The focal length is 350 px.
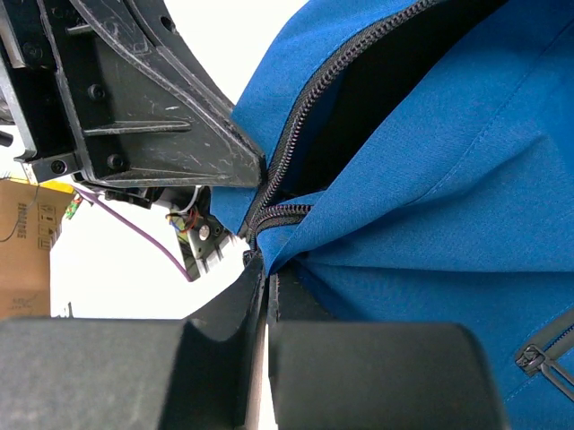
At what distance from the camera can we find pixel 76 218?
33.35 inches

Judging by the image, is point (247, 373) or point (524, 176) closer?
point (247, 373)

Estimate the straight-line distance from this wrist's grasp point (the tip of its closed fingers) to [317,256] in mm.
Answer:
19

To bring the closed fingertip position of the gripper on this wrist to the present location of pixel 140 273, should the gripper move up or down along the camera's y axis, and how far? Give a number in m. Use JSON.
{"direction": "down", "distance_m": 0.071}

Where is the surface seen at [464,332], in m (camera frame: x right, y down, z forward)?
(0.017, 0.011, 0.033)

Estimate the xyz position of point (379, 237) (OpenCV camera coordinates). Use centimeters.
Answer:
(4.1, 0.8, 15.5)

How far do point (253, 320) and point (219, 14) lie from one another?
2.053 ft

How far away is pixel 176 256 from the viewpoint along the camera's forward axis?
1.679 ft

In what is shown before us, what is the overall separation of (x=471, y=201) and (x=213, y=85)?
126mm

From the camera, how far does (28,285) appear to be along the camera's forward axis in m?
0.885

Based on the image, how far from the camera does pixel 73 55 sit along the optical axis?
138 mm

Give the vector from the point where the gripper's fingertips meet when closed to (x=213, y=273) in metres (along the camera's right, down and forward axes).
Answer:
(-0.089, 0.052, 0.301)

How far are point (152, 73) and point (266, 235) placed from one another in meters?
0.075

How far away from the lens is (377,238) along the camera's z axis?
0.155 metres

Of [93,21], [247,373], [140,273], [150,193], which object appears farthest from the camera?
[140,273]

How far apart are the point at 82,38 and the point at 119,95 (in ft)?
0.080

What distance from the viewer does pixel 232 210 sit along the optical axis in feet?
0.506

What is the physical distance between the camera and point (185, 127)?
140mm

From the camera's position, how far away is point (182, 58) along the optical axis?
5.74 inches

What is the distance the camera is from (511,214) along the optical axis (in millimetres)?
164

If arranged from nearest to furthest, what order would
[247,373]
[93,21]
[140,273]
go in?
[247,373] < [93,21] < [140,273]

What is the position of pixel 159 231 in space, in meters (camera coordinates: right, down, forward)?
(-0.205, 0.018, 0.560)

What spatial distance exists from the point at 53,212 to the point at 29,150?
1093mm

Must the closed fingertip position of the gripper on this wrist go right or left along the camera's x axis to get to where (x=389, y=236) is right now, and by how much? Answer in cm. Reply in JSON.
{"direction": "right", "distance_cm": 5.2}

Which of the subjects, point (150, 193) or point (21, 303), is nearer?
point (150, 193)

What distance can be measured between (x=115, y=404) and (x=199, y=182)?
12.4 cm

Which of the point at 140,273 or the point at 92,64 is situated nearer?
the point at 92,64
